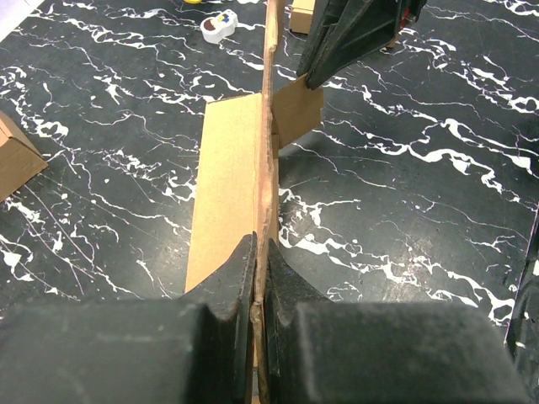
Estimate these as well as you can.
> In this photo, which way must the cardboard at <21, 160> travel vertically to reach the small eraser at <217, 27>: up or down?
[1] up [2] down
[1] up
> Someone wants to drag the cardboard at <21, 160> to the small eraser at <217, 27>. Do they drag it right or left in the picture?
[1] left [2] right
[2] right
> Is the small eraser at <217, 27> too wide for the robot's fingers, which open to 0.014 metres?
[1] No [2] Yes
[2] Yes
